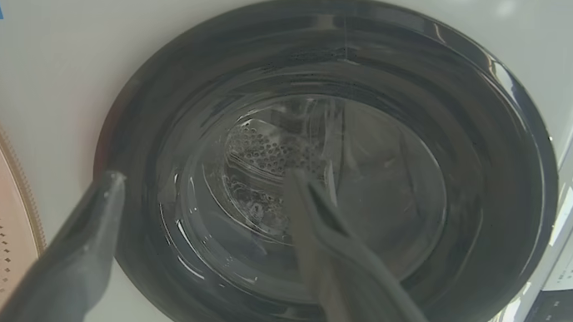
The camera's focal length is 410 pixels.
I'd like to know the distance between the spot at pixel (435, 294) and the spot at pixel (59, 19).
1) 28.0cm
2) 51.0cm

2

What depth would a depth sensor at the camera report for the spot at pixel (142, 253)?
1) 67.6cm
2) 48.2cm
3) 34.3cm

2

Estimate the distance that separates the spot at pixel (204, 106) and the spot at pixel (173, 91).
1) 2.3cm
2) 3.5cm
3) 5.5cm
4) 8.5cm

2

